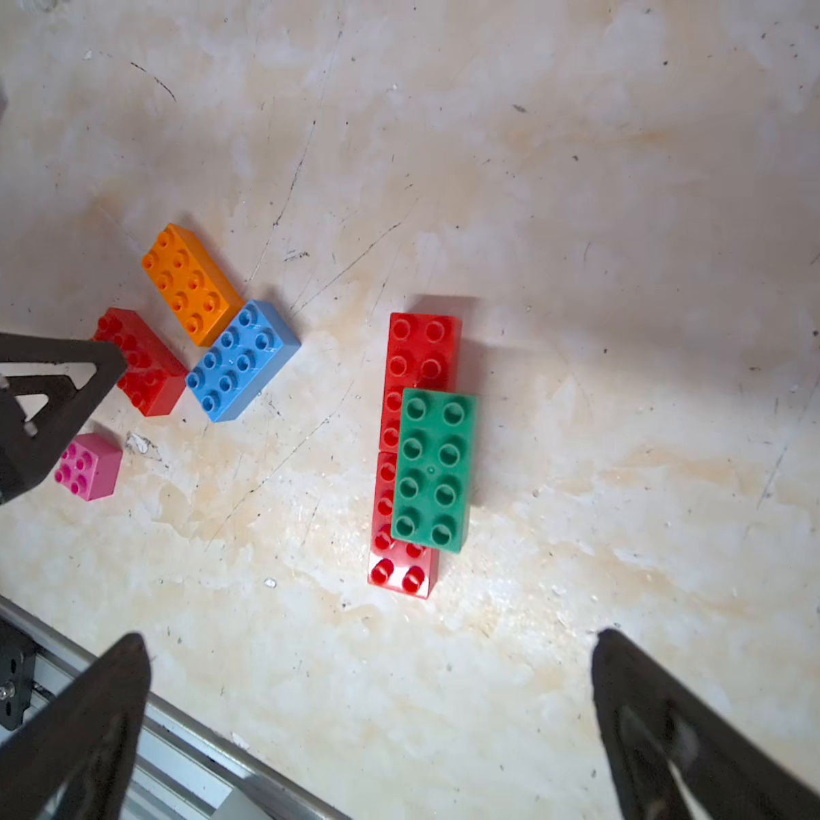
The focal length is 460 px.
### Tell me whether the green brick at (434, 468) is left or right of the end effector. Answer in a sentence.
Compared with the jaws, the green brick at (434, 468) is off to the right.

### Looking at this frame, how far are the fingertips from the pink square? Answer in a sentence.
The pink square is located 277 mm from the end effector's fingertips.

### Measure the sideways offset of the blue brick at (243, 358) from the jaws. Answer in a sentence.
The left/right gap between the gripper fingers and the blue brick at (243, 358) measures 69 mm left.

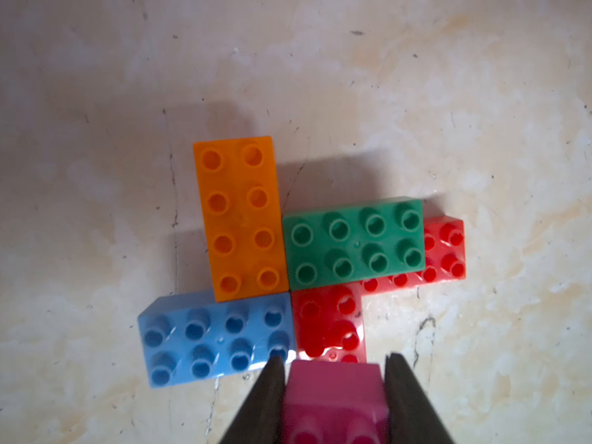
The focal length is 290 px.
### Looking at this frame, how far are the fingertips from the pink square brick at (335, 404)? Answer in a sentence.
The pink square brick at (335, 404) is located 16 mm from the end effector's fingertips.

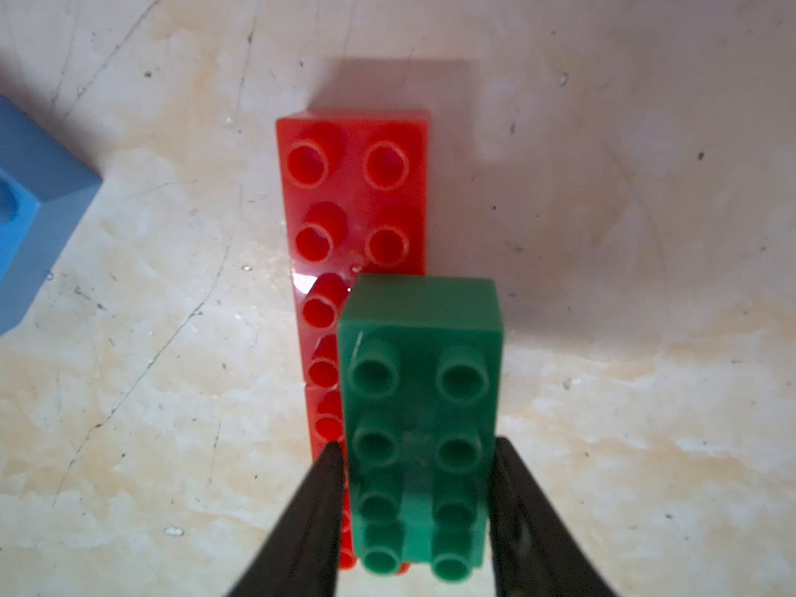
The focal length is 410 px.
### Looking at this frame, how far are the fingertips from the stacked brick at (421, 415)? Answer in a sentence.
The stacked brick at (421, 415) is located 20 mm from the end effector's fingertips.

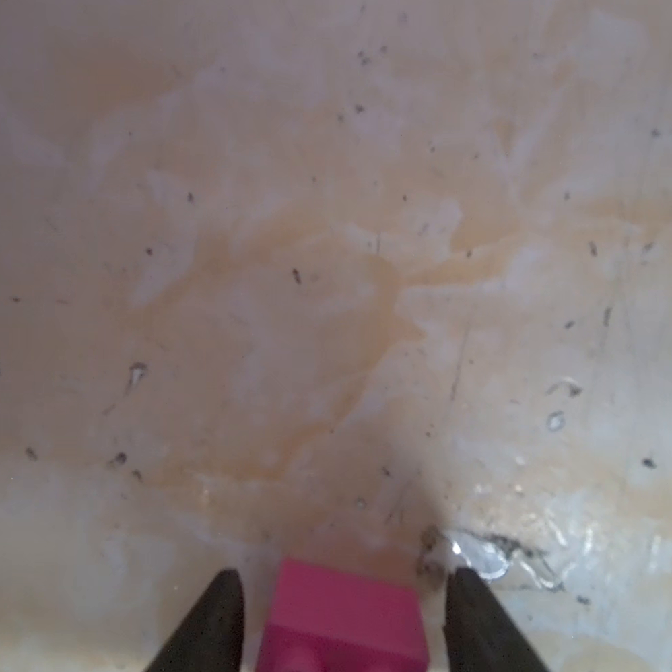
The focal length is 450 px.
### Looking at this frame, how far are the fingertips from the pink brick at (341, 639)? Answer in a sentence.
The pink brick at (341, 639) is located 12 mm from the end effector's fingertips.

